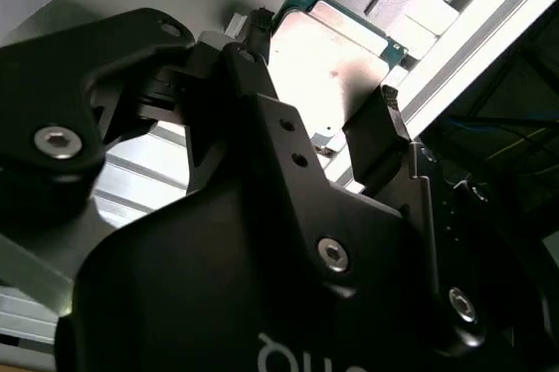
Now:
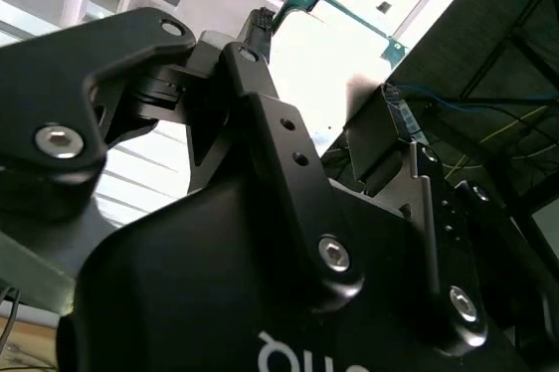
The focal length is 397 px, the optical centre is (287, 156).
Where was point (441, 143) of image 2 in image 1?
[445, 161]
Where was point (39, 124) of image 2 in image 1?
on the gripper
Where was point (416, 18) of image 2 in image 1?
[452, 80]
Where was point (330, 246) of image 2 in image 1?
on the gripper
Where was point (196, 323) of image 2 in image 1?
on the gripper
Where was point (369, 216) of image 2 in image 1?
on the gripper
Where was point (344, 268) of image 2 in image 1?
on the gripper
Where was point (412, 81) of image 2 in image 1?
hidden
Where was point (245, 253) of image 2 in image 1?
on the gripper
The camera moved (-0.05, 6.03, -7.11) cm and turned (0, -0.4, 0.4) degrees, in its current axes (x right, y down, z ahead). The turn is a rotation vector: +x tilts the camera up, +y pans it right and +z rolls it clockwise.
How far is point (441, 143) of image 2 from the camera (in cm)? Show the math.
Same point in image 1: (445, 161)
Lens distortion: small
Without the rotation = (445, 161) rotated by (0, 0.4, -0.4) degrees = (448, 160)
Shift in y = 160 - 143 = 17 px
Pixels from centre = 160 - 156 = 4 px
Depth = (focal length × move down - pixels from centre × move ahead) / shift = (397 × 6.03 - 4 × (-7.11)) / 17 = (2393.91 - (-28.44)) / 17 = 2422.35 / 17 = 142.5 cm
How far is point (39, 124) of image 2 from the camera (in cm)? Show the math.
Same point in image 1: it moves with the camera, so can't triangulate
Depth by eye ≈ 6.3 cm
